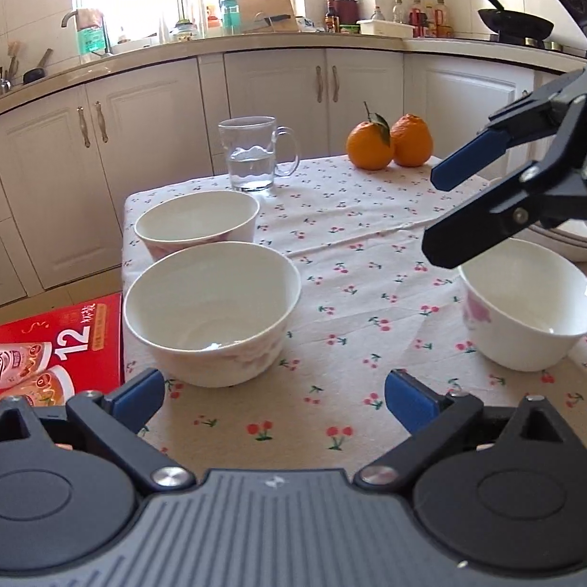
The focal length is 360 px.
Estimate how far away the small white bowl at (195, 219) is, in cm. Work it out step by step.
Real size ~ 10.7 cm
Edge pixels: (136, 234), (260, 209)
Apparent size = sqrt((260 - 136)**2 + (234 - 209)**2) = 126 px
Distance = focal length * real size / apparent size = 360 * 10.7 / 126 = 30.6 cm
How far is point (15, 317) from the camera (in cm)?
112.6
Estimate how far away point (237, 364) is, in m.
0.18
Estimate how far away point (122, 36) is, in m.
1.16
